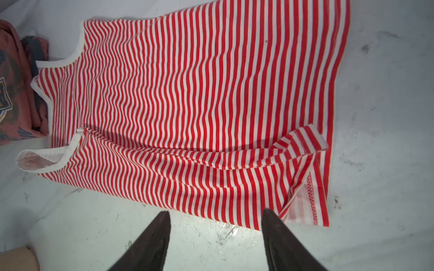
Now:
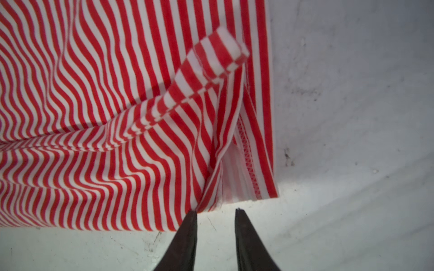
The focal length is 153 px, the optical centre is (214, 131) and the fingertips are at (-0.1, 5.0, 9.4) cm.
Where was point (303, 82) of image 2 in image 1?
[353, 157]
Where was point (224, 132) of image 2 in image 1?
[299, 176]
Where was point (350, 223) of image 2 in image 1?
[380, 264]
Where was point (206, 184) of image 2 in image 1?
[285, 204]
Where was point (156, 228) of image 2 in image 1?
[245, 224]
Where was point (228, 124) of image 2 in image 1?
[303, 172]
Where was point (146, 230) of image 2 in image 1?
[237, 224]
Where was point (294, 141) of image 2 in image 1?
[343, 193]
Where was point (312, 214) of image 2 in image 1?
[351, 248]
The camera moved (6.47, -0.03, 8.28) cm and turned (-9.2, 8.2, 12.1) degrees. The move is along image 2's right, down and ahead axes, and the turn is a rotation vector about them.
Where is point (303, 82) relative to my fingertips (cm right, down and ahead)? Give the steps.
Same point in image 1: (353, 157)
Lens distortion: small, but non-square pixels can throw off triangulation
Estimated depth: about 9.7 cm
Right of the camera: about 5.7 cm
Down from the camera: about -2.9 cm
From the fingertips = (right, down, depth) - fingertips = (5.7, -2.9, 9.7) - (-0.1, 5.0, 9.4) = (5.8, -7.9, 0.3) cm
Between the fingers? no
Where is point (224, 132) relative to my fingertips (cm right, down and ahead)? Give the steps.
Same point in image 1: (299, 176)
Lens distortion: small
Without the rotation = (299, 176) rotated by (9.2, -8.2, -12.1) degrees = (275, 134)
Disparity in x = 275 - 224 = 51 px
Pixels from centre = 275 - 214 = 61 px
Depth = (focal length * move right - pixels from centre * move ahead) / disparity = (153 * 6.47 - 61 * 8.28) / 51 = (989.91 - 505.08) / 51 = 484.83 / 51 = 9.5 cm
Right of the camera = (x - centre x) * depth / focal length = (224 - 214) * 9.5 / 153 = 0.6 cm
Down from the camera = (y - centre y) * depth / focal length = (132 - 131) * 9.5 / 153 = 0.1 cm
From the fingertips = (right, down, depth) - fingertips = (0.6, 0.1, 9.5) - (-0.1, 5.0, 9.4) = (0.7, -4.9, 0.1) cm
Between the fingers? no
